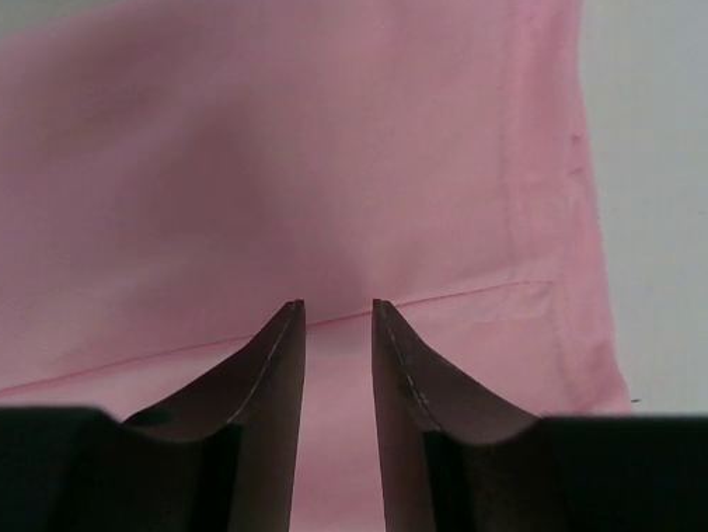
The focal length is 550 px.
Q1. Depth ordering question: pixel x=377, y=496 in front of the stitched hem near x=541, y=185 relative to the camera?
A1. No.

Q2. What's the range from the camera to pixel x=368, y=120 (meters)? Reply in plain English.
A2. Pixel x=368, y=120 sits 0.169 m from the camera.

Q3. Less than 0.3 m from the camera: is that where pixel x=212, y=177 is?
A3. Yes.

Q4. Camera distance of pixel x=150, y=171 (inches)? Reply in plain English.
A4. Looking through the camera, pixel x=150, y=171 is about 6.4 in away.

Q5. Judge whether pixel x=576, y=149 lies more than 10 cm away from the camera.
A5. Yes.

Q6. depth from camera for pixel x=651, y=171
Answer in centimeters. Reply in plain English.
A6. From where the picture was taken, pixel x=651, y=171 is about 18.9 cm away.

